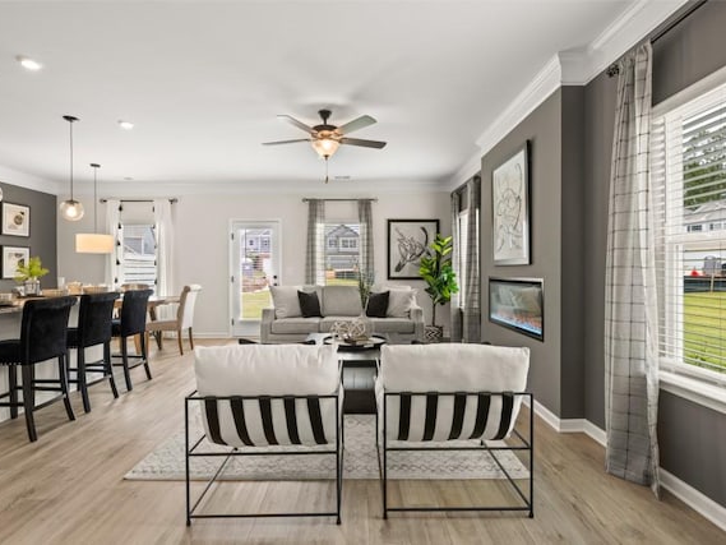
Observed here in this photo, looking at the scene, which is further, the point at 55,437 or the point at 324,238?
the point at 324,238

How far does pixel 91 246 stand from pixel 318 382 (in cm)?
578

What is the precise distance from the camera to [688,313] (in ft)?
8.15

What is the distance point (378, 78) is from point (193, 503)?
3.16 meters

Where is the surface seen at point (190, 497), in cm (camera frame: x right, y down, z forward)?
(-90, 117, 242)

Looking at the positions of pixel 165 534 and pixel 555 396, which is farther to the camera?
pixel 555 396

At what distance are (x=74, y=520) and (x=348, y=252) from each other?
6098 millimetres

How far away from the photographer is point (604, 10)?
2739mm

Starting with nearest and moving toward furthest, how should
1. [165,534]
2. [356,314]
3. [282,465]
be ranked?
[165,534], [282,465], [356,314]

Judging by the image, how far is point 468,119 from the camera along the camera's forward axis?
4694 millimetres

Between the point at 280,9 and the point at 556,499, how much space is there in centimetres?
308

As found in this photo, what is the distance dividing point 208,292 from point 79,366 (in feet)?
13.8

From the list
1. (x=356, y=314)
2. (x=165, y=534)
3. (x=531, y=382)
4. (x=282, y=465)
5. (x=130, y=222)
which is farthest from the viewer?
(x=130, y=222)

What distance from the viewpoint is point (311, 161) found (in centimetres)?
638

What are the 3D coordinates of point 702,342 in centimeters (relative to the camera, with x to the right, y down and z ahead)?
(171, 35, 236)

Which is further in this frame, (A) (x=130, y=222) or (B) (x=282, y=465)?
(A) (x=130, y=222)

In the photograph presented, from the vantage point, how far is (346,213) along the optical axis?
7.99m

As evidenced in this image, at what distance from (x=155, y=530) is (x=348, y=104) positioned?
3.53 m

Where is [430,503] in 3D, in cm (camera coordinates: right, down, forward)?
(34, 117, 236)

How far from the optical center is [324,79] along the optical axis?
12.1ft

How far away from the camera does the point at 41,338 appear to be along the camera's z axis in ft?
10.9

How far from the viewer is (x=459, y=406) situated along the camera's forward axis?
2243 mm

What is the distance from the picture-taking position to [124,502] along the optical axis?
2.38 meters
